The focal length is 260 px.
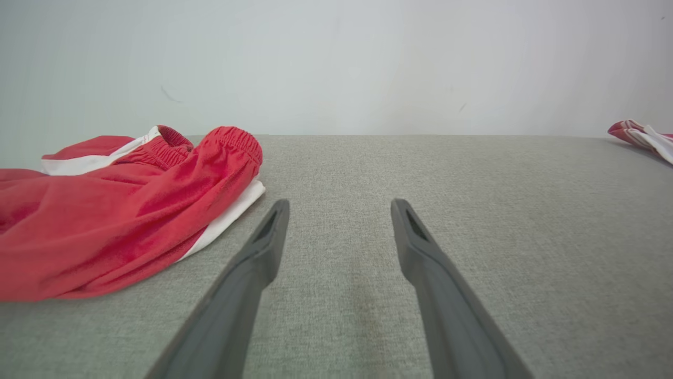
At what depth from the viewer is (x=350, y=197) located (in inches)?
8.23

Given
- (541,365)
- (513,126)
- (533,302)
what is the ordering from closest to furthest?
1. (541,365)
2. (533,302)
3. (513,126)

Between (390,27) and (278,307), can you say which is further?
(390,27)

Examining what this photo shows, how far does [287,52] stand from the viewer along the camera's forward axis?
425mm

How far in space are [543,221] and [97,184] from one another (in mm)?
315

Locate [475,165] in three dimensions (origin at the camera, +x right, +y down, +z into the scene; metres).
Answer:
(0.146, -0.017, 0.261)

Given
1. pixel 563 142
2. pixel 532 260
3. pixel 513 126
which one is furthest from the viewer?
pixel 513 126

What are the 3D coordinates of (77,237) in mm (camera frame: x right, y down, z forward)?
(-133, 29, 128)

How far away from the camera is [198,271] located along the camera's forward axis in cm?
15.3

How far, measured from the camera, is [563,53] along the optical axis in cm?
45.0

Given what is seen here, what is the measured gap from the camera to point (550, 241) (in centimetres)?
17.1

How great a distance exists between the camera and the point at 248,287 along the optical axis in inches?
2.82

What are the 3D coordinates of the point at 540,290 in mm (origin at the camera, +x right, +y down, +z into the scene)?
(120, 62, 142)

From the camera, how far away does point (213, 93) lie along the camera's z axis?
17.73 inches

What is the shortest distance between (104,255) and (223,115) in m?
0.38

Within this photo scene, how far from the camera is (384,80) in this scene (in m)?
0.46

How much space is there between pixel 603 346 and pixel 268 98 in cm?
48.5

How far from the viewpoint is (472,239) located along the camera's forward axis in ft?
0.56

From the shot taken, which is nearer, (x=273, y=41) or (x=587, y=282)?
(x=587, y=282)

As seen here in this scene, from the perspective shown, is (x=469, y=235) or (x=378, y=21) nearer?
(x=469, y=235)

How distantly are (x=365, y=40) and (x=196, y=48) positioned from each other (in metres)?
0.28

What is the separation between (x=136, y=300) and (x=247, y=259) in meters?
0.11

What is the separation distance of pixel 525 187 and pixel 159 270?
28.9cm
